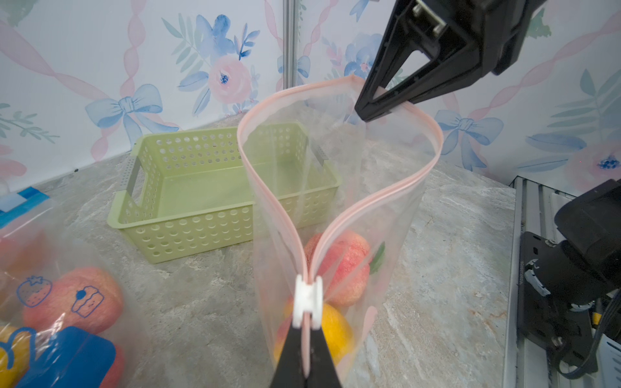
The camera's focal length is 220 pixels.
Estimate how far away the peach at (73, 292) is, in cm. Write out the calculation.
Real size ≈ 4.5 cm
Edge pixels: (72, 325), (74, 269)
Apparent size = √((74 − 72)² + (325 − 269)²) = 56 px
Depth = focal length × real size / apparent size = 220 × 4.5 / 56 = 17.7 cm
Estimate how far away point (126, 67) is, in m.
0.446
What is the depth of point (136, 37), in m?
0.438
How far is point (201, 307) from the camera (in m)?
0.262
